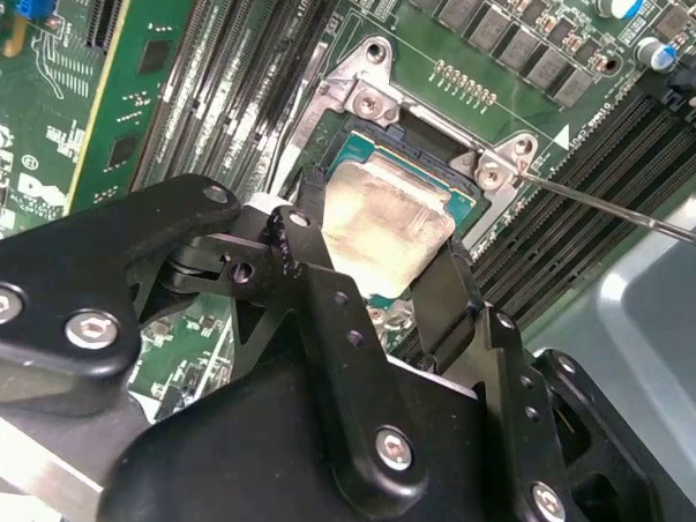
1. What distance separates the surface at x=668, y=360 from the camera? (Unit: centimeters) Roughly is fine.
14 centimeters
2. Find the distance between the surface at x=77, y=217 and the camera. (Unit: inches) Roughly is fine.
3 inches
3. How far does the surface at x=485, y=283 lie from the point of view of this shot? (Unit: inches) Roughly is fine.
7 inches
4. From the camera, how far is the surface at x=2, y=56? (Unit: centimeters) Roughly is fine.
12 centimeters
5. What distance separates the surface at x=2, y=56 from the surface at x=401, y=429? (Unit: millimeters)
138 millimeters
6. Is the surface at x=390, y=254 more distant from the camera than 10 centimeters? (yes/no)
Yes
